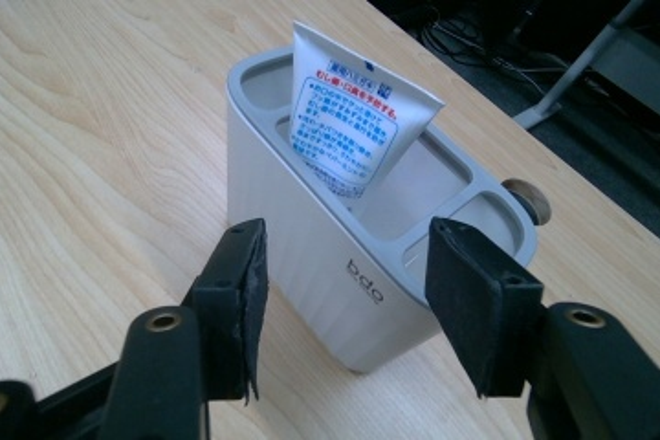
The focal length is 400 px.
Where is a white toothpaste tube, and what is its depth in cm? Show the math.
Position in the image: (362, 112)
Opposite edges: (293, 76), (399, 158)
Size in pixels = √((399 - 293)² + (158 - 76)²) = 134 px
Actual size ≈ 5.3 cm
Depth = focal length · actual size / size in pixels = 400 · 5.3 / 134 = 15.8 cm
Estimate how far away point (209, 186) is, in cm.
28.4
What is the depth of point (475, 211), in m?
0.19
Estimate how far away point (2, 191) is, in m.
0.25
